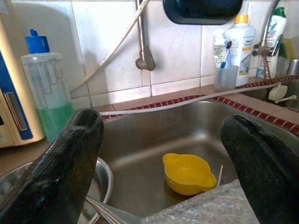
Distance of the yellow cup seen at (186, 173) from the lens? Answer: 449 millimetres
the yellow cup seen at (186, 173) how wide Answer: 105 millimetres
